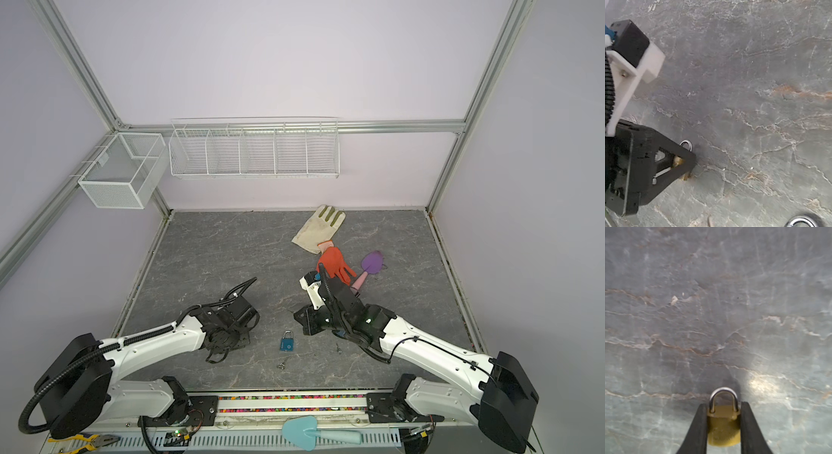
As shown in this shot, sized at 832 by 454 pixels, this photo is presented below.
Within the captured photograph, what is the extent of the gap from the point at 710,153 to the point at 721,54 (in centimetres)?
11.6

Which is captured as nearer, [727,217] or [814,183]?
[814,183]

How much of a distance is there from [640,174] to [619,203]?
2.7 centimetres

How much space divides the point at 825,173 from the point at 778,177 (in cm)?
4.3

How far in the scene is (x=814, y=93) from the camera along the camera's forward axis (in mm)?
263

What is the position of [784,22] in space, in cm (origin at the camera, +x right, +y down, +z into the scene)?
(7.2, -8.9, 30.9)

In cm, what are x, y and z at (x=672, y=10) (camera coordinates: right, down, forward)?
(-6.9, -14.2, 44.1)

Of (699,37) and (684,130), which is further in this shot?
(699,37)

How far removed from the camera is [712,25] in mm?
377

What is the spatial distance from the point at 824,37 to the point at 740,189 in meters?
0.16

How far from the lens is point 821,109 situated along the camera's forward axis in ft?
0.84

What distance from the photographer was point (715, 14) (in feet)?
1.24

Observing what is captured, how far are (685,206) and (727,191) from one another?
5.9cm

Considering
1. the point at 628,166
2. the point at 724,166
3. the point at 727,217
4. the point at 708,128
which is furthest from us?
the point at 708,128

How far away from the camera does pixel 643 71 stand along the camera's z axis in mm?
255

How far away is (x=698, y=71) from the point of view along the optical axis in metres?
0.36

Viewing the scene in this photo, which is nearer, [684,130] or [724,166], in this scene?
[724,166]

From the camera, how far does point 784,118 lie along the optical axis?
0.897 ft

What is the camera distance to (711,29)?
14.80 inches

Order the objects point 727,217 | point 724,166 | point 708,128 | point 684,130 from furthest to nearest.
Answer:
point 684,130 → point 708,128 → point 724,166 → point 727,217

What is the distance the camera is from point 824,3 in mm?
287

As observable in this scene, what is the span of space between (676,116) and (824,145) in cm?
19.3

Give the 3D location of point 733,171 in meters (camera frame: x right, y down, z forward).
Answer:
(0.016, 0.058, 0.289)
